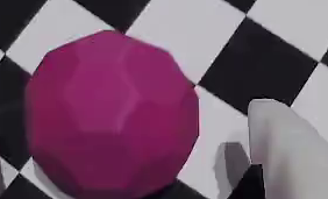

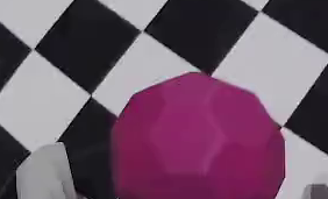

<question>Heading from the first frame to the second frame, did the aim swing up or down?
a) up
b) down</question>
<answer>a</answer>
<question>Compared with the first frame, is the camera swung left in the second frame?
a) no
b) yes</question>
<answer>b</answer>
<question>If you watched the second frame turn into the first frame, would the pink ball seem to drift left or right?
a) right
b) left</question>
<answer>b</answer>
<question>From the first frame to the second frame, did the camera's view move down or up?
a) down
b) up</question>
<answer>b</answer>
